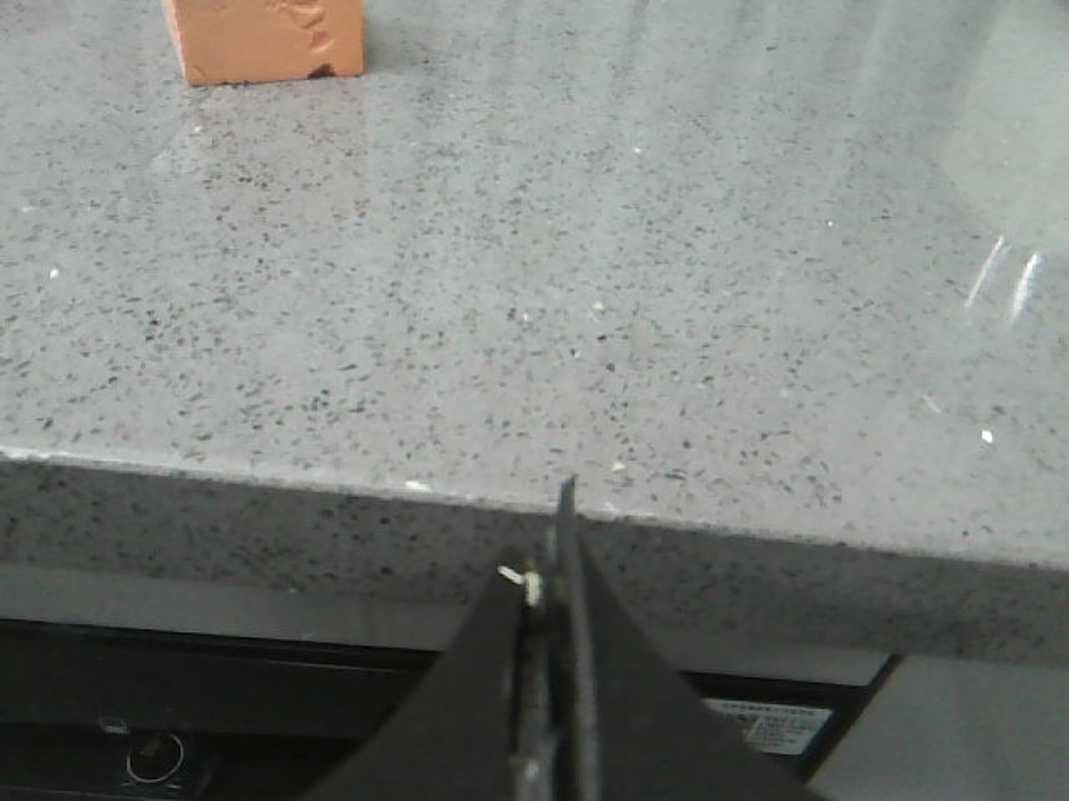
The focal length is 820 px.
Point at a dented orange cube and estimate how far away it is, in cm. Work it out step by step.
Location: (227, 40)
Endpoints: (176, 42), (361, 42)
Apparent span = 361 - 176 = 185 px
Real span ~ 6.2 cm
Depth = focal length * real span / apparent span = 820 * 6.2 / 185 = 27.5 cm
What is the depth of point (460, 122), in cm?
29.0
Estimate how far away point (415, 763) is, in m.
0.07
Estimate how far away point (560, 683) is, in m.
0.09
